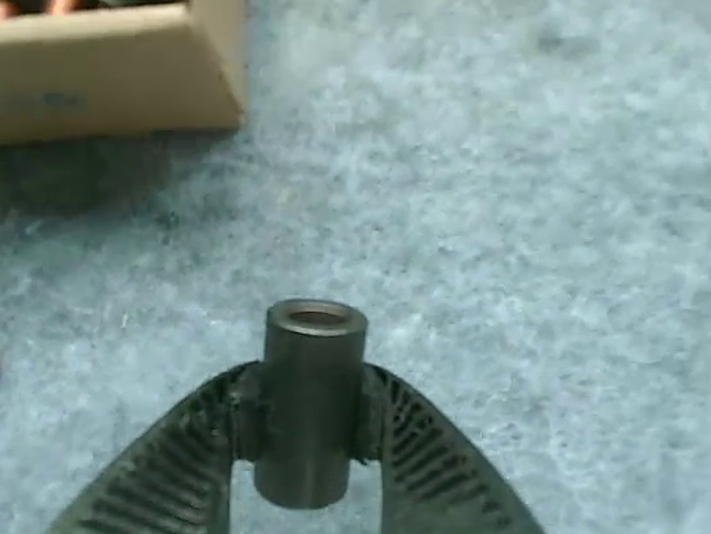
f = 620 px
Say how far the spot at pixel (261, 117) is from the spot at pixel (291, 210). Report lengths in centimeters. 3cm
distance camera the spot at pixel (681, 324)
Report lengths in centimeters. 16cm
camera to the spot at pixel (261, 117) distance pls
Report lengths in centimeters. 17cm
Could you estimate how far the spot at pixel (634, 157) is from the camera in centimeters? 16cm
depth from camera for the spot at pixel (494, 10)
Report lengths in centimeters. 17cm
Tell me the distance from the viewpoint to the spot at pixel (297, 85). Report lengths in centimeters. 17cm
I'd like the distance from the camera to the spot at pixel (291, 210). Report lengths in centimeters. 16cm
How far does the spot at pixel (527, 468) lie from the point of view of this shot in centimeters? 15cm
